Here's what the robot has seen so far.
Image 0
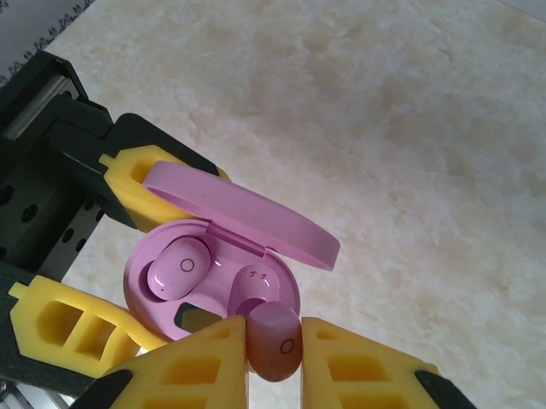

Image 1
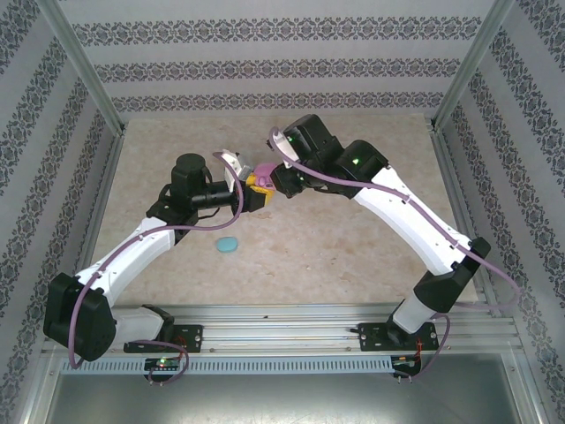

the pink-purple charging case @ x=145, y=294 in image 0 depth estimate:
10.8 cm
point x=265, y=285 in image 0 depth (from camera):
11.2 cm
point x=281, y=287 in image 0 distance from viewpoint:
11.6 cm
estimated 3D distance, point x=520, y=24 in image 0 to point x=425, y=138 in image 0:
21.8 cm
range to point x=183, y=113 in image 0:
47.1 cm
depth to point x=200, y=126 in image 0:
46.2 cm
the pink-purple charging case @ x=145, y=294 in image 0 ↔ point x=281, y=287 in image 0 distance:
4.5 cm
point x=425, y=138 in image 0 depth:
42.5 cm
